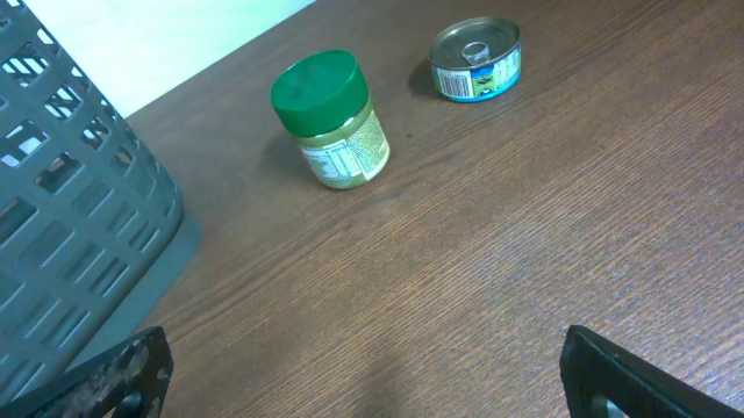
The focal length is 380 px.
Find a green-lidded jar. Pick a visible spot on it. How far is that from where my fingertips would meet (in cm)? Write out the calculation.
Where the fingertips would meet: at (367, 346), depth ≈ 9.5 cm
Green-lidded jar: at (321, 99), depth ≈ 24.0 cm
Ahead = object depth − fingertip depth = 24.0 − 9.5 = 14.5 cm
Right of the fingertips ≈ -3.0 cm
Down from the fingertips ≈ -10.4 cm
Total distance = √(ahead² + right² + down²) = √(14.5² + (-3.0)² + (-10.4)²) = 18.1 cm
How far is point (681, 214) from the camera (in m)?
0.208
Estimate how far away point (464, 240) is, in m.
0.242
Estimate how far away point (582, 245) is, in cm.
21.5
